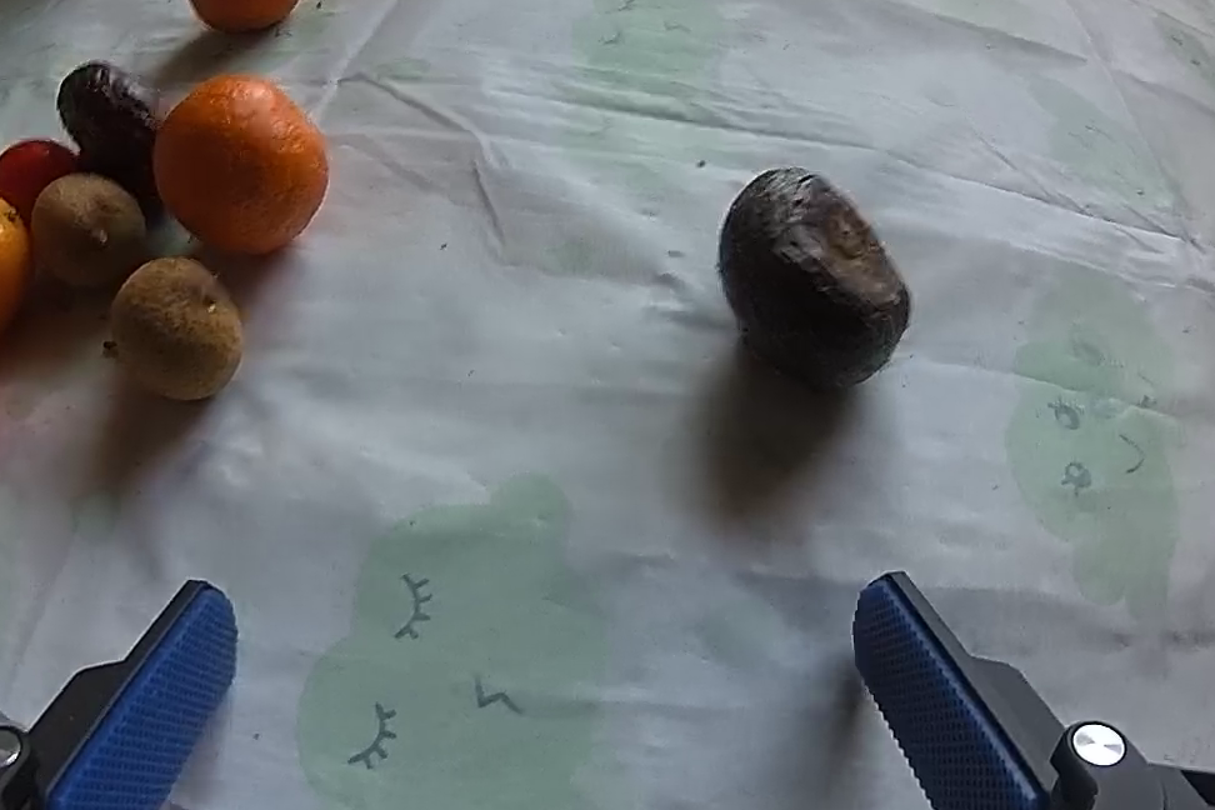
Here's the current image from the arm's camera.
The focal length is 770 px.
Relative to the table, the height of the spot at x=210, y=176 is 2.5 cm.
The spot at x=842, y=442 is 0.0 cm above the table.
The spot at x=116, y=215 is 1.6 cm above the table.
